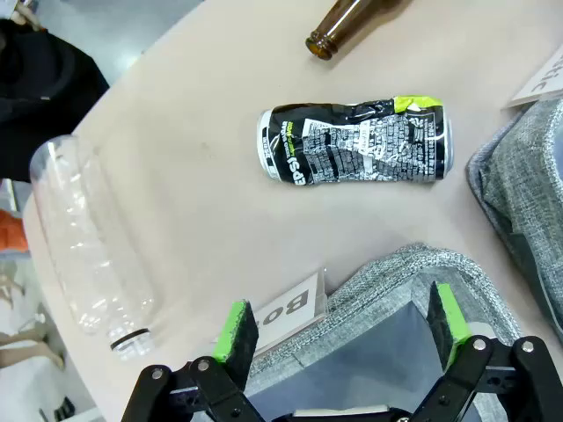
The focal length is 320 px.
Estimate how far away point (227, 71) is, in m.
0.286
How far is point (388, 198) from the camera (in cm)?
23.4
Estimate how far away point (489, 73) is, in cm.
21.6
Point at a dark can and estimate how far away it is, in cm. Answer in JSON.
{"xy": [356, 145], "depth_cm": 20.2}
